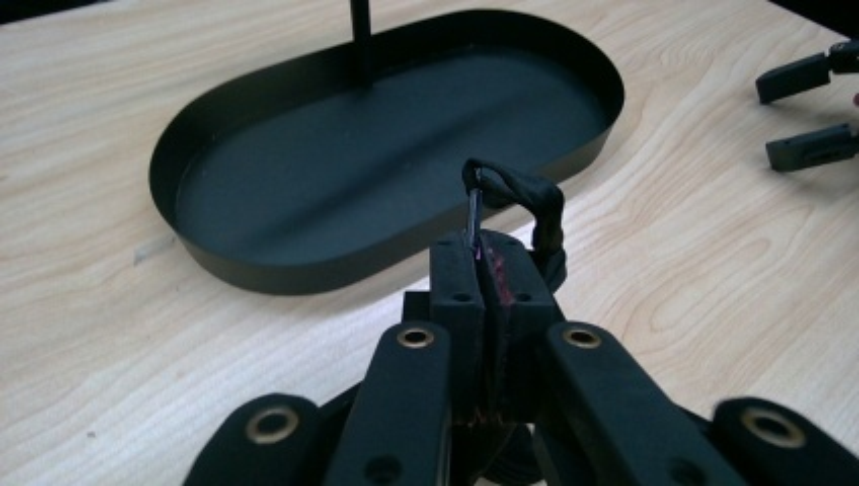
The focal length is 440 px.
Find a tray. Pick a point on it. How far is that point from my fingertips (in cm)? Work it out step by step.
Where the fingertips would meet: pixel (469, 268), depth ~ 11.2 cm
Tray: pixel (254, 272), depth ~ 20.3 cm
Ahead = object depth - fingertip depth = 20.3 - 11.2 = 9.1 cm
Right of the fingertips ~ -9.1 cm
Down from the fingertips ~ 0.7 cm
Straight-line distance = sqrt(ahead**2 + right**2 + down**2) = sqrt(9.1**2 + (-9.1)**2 + 0.7**2) = 12.9 cm
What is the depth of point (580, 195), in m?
0.269
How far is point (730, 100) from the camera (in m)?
0.332
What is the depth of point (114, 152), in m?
0.271
